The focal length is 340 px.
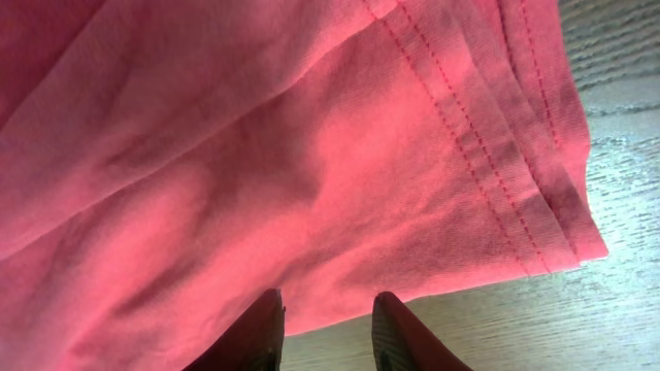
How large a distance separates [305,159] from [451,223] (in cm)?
5.9

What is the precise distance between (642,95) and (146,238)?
0.616ft

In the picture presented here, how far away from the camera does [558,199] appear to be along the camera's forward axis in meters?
0.11

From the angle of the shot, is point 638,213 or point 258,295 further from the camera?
point 258,295

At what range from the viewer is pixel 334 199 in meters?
0.13

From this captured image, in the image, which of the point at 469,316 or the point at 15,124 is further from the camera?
the point at 469,316

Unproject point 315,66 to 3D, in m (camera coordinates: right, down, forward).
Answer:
(-0.004, -0.038, 0.107)

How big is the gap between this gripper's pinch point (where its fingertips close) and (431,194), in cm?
5.6

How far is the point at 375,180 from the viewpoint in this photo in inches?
4.84

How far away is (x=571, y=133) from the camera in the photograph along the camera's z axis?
0.343ft

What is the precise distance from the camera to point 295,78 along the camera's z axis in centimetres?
10.7

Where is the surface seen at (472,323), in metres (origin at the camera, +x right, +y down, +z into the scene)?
(0.066, 0.063, 0.151)

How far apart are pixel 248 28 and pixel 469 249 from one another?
108 millimetres

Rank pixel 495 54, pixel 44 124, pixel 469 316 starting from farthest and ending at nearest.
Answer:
pixel 469 316
pixel 44 124
pixel 495 54

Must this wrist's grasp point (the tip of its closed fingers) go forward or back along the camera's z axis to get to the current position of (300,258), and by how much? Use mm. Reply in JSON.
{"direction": "forward", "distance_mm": 48}

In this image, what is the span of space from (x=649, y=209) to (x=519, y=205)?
4.6 cm

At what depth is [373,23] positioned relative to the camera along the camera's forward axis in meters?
0.10

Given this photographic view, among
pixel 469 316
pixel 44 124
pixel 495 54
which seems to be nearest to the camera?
pixel 495 54

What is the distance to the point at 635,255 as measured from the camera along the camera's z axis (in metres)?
0.12

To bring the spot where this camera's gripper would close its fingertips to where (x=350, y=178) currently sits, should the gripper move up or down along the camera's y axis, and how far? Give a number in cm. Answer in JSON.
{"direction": "up", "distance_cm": 3.7}

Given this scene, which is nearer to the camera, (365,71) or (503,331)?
(365,71)

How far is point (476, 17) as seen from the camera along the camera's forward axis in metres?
0.10

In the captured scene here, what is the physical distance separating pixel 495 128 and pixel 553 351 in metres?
0.12

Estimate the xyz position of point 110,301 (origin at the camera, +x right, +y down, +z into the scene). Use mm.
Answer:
(-108, 59, 166)

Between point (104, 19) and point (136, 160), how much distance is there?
4.8 cm

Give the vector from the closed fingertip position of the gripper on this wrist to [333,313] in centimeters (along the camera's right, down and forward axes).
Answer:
(0.3, 2.4, 5.8)

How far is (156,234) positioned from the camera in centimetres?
14.6
